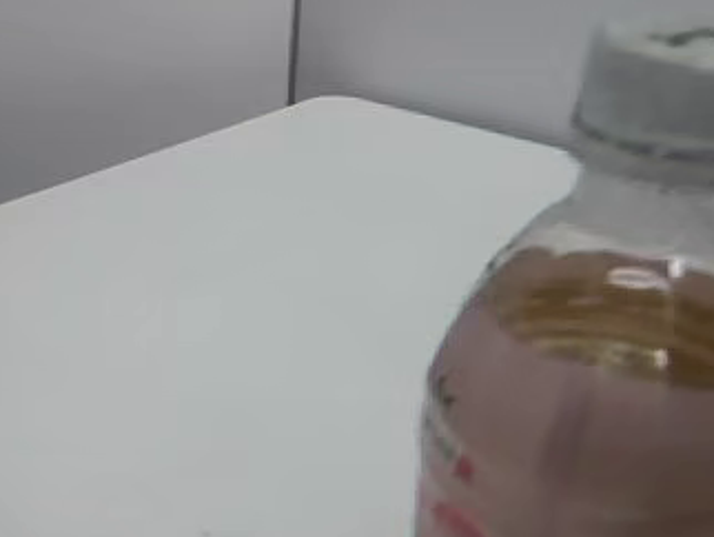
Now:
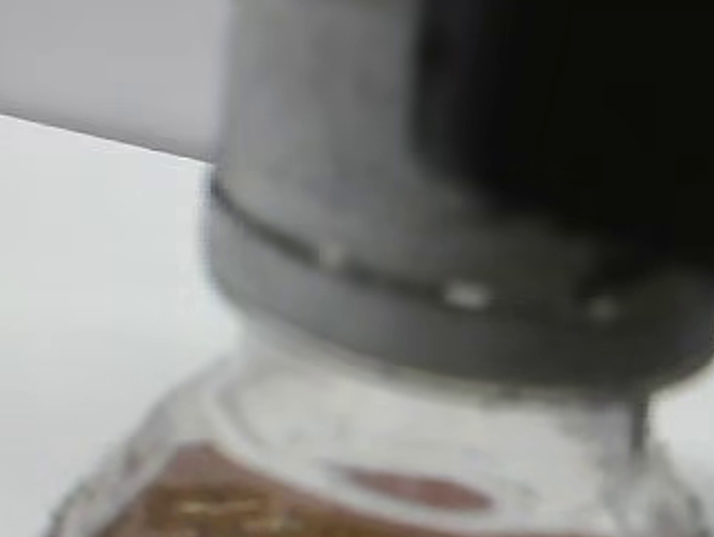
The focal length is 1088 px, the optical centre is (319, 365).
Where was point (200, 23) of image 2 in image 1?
[559, 24]
